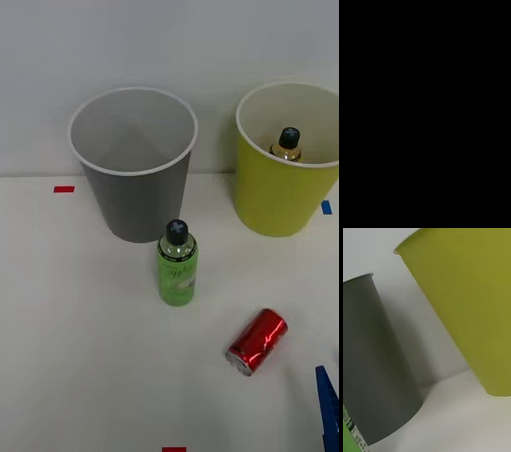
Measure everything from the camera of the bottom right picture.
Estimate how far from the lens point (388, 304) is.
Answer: about 24.6 in
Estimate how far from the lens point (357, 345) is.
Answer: about 18.8 in
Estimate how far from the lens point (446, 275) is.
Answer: about 15.0 in
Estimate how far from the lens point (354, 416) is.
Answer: about 19.2 in
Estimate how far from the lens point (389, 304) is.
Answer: about 24.6 in
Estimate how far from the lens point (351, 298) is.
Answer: about 18.6 in
